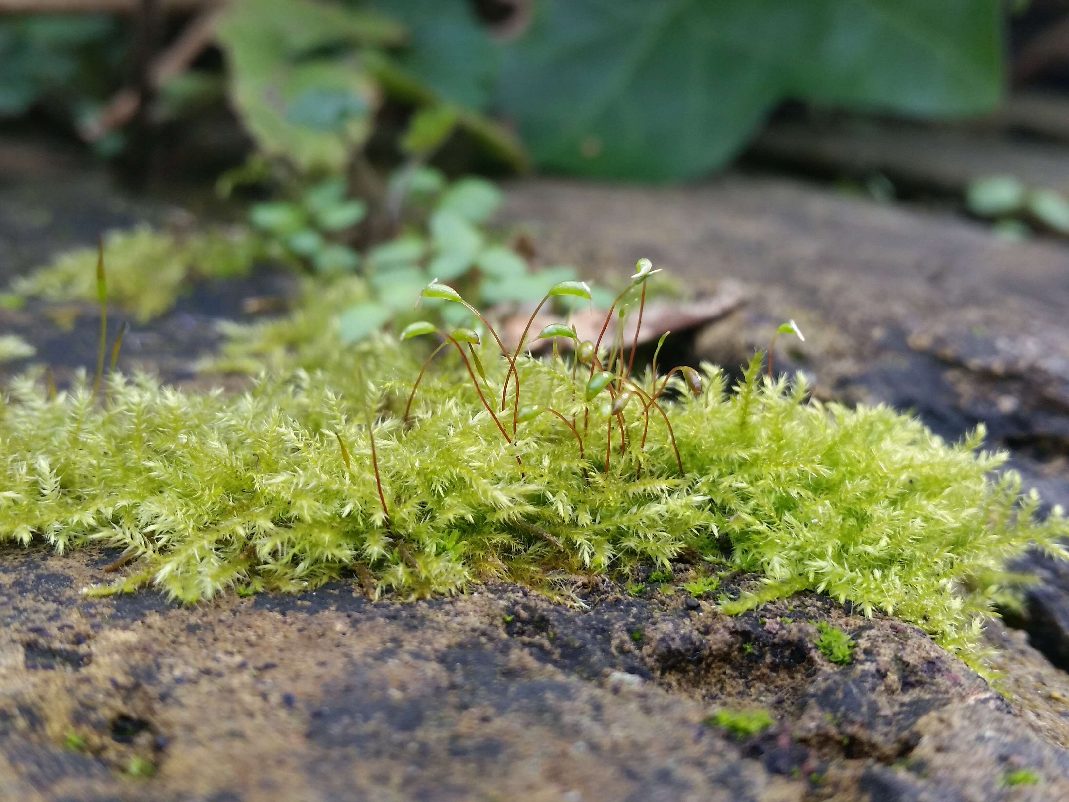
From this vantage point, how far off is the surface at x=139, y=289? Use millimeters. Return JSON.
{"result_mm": 141}
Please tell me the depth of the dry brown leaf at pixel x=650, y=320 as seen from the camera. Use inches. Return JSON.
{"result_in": 4.8}
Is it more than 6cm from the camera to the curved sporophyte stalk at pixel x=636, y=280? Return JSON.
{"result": true}
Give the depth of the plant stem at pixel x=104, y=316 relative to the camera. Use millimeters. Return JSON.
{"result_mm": 90}
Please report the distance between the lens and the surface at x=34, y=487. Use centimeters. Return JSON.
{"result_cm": 8.6}
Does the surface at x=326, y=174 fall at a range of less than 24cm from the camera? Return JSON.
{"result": true}
